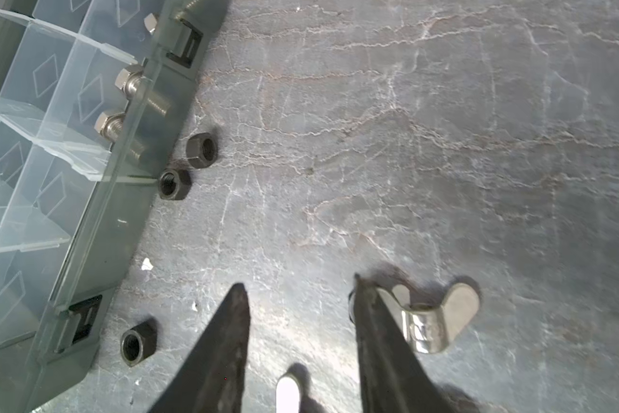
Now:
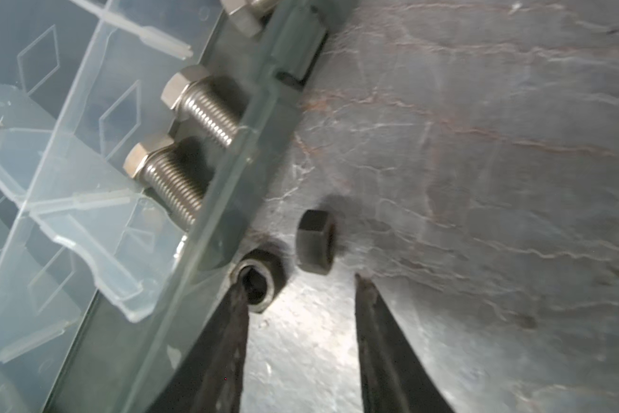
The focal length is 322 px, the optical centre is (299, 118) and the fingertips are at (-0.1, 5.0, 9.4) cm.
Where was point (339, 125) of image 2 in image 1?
[218, 88]
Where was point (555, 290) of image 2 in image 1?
[321, 151]
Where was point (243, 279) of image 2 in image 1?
[164, 182]
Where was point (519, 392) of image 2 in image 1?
[308, 210]
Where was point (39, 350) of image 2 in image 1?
[43, 254]
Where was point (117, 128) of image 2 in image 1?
[89, 103]
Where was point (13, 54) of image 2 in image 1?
[30, 71]
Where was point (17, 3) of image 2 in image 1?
[34, 44]
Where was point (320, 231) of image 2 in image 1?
[196, 139]
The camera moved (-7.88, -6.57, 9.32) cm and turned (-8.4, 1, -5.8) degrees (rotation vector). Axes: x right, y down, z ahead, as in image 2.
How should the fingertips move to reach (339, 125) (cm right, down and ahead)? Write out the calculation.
Match in image 1: (218, 88)
Lens distortion: small
With the camera's turn undone = (218, 88) rotated by (8.4, -1, 5.8) degrees = (216, 31)
Shift in x = 216 - 339 = -123 px
Pixels from centre = 216 - 299 = -83 px
Depth = (focal length * move right - pixels from centre * move ahead) / shift = (322 * (-7.88) - (-83) * 9.32) / (-123) = (-2537.36 - (-773.56)) / (-123) = -1763.8 / (-123) = 14.3 cm
Right of the camera = (x - centre x) * depth / focal length = (339 - 299) * 14.3 / 322 = 1.8 cm
Down from the camera = (y - centre y) * depth / focal length = (125 - 118) * 14.3 / 322 = 0.3 cm
Offset = (right, down, depth) - fingertips = (1.8, 0.3, 14.3) - (-0.1, 5.0, 9.4) = (1.9, -4.7, 4.9) cm
Between the fingers? no
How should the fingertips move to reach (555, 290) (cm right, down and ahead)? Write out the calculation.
Match in image 1: (321, 151)
Lens distortion: small
With the camera's turn undone = (321, 151) rotated by (8.4, -1, 5.8) degrees = (314, 105)
Shift in x = 314 - 555 = -241 px
Pixels from centre = 314 - 299 = 15 px
Depth = (focal length * move right - pixels from centre * move ahead) / shift = (322 * (-7.88) - 15 * 9.32) / (-241) = (-2537.36 - 139.8) / (-241) = -2677.16 / (-241) = 11.1 cm
Right of the camera ≈ 8.8 cm
Down from the camera ≈ 5.6 cm
Offset = (right, down, depth) - fingertips = (8.8, 5.6, 11.1) - (-0.1, 5.0, 9.4) = (8.9, 0.6, 1.7) cm
Between the fingers? no
